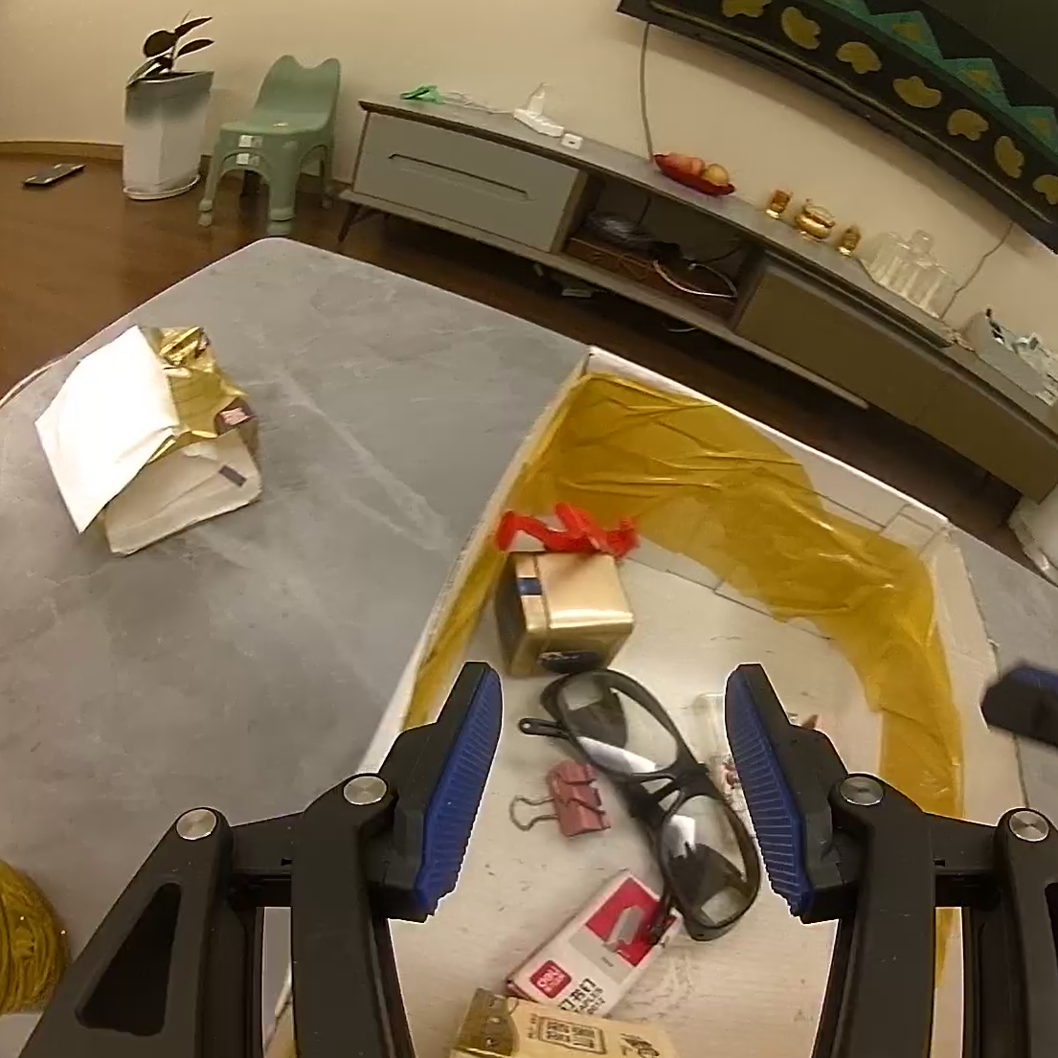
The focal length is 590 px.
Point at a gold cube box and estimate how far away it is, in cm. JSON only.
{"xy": [565, 619], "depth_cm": 25.6}
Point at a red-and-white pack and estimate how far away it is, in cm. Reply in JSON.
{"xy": [598, 934], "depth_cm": 19.0}
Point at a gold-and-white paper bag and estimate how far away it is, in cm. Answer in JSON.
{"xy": [148, 437], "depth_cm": 21.7}
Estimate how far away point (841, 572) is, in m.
0.331
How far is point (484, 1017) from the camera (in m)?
0.141
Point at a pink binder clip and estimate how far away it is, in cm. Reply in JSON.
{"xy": [579, 800], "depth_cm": 24.1}
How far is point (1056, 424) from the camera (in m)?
1.437
